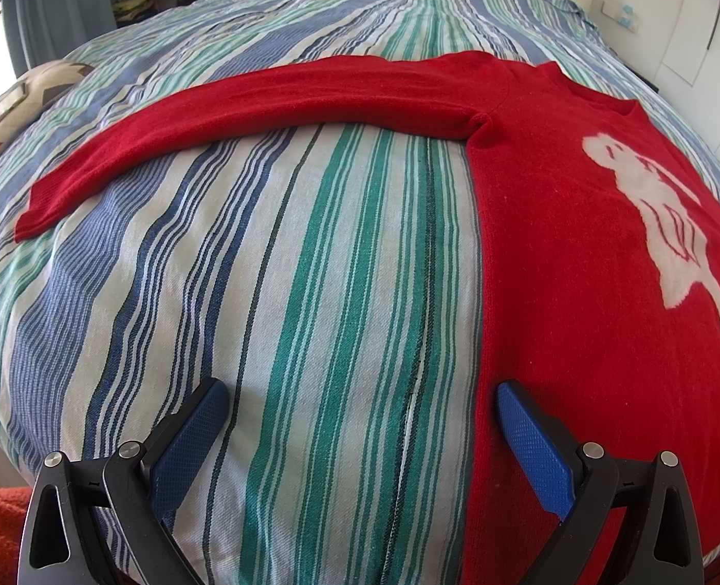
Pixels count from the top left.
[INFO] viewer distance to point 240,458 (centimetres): 8.4
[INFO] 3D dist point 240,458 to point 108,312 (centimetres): 8.0
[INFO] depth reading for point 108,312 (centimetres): 9.9
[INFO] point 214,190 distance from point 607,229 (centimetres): 19.9
